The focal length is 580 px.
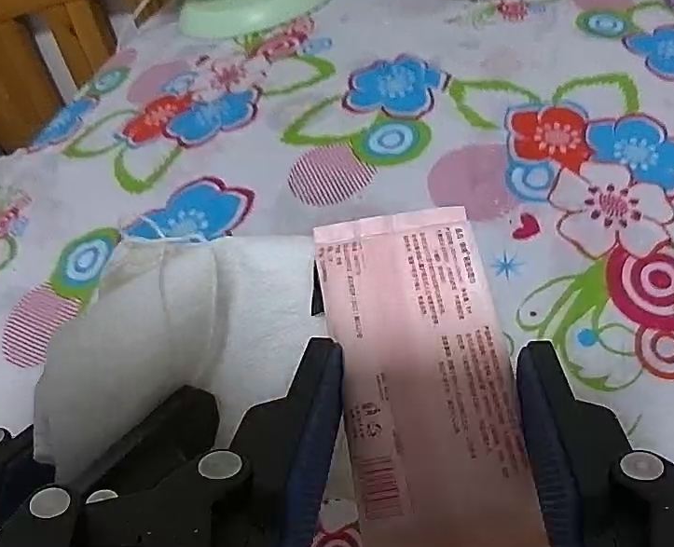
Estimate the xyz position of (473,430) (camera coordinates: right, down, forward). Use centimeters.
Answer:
(2.7, 3.3, 11.3)

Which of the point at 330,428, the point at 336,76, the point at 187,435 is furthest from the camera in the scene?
the point at 336,76

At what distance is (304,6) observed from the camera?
0.508 meters

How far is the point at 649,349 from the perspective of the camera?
219mm

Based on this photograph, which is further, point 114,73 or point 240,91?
point 114,73

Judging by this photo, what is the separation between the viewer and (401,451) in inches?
4.56

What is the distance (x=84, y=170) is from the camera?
0.405 meters

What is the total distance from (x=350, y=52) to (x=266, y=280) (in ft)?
1.109

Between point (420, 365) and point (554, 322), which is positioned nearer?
point (420, 365)

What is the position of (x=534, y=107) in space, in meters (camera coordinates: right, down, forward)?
(0.126, -0.106, 0.343)

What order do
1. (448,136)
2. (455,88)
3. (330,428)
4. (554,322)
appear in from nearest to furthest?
(330,428) < (554,322) < (448,136) < (455,88)

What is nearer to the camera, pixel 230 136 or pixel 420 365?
pixel 420 365

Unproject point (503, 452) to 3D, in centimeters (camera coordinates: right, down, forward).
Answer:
(3.3, 3.7, 11.1)

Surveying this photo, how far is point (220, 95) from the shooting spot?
43.3 cm

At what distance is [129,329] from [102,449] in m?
0.031

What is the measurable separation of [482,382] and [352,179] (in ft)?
0.749

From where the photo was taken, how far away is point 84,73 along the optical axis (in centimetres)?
77.1

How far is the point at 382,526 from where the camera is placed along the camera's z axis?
4.42 inches

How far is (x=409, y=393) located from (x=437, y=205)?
0.649ft

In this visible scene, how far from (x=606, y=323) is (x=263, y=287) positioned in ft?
0.531

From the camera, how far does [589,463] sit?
3.08 inches

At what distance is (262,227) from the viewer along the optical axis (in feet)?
1.047

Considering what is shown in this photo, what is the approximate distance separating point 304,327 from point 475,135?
0.769 feet
